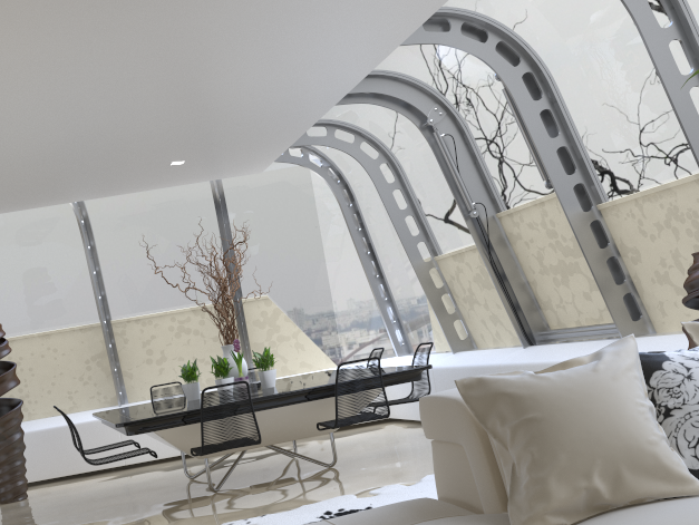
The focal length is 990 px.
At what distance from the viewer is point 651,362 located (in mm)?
3164

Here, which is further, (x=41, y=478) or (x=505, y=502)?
(x=41, y=478)

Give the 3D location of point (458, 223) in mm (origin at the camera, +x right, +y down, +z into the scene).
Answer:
(1048, -372, 9490)

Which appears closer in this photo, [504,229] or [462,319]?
[504,229]

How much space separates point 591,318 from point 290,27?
3678 millimetres

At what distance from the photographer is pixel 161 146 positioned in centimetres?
825

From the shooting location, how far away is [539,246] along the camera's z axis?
8216 millimetres

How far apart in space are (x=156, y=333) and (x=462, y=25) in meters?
5.97

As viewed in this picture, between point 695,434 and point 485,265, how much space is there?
18.8ft

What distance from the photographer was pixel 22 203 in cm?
972

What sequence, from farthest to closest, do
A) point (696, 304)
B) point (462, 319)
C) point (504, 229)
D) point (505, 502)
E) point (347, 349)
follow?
point (347, 349), point (462, 319), point (504, 229), point (696, 304), point (505, 502)

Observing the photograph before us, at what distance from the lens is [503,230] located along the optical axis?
28.4 feet

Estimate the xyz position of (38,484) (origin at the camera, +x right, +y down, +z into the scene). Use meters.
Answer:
(-3.58, 2.56, 11.33)

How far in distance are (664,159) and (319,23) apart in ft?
8.04

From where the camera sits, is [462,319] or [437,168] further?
[462,319]

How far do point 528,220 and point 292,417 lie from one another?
2523 mm

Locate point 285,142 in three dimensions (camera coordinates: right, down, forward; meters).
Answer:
(-0.57, -1.08, 8.93)

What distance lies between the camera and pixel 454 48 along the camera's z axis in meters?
7.71

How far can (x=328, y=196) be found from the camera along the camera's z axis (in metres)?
11.6

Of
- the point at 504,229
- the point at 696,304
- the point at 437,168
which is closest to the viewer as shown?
the point at 696,304

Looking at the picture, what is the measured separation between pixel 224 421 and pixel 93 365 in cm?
451

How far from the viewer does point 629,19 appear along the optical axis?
6.21 meters

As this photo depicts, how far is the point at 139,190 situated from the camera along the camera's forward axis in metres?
10.1
